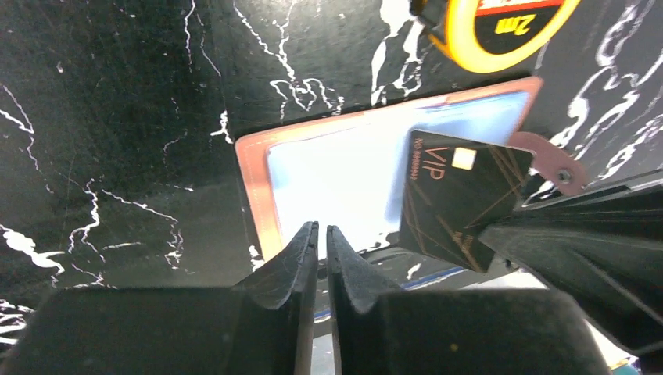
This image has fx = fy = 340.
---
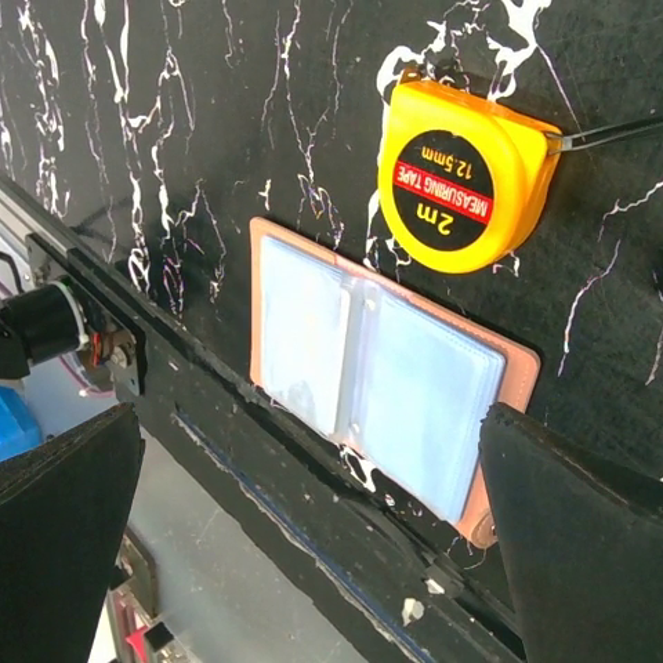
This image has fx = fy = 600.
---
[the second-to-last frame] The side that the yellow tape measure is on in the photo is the right.
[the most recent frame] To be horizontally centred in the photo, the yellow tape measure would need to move left.
